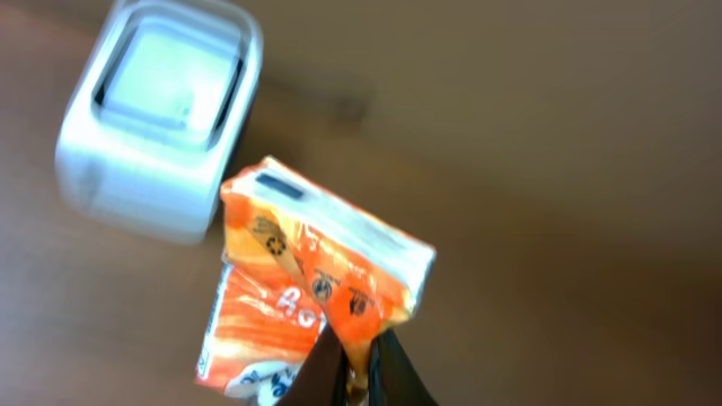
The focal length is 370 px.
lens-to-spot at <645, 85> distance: 29 centimetres
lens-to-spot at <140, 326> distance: 21 centimetres
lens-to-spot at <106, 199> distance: 23 centimetres
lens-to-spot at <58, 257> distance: 21 centimetres
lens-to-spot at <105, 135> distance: 20 centimetres
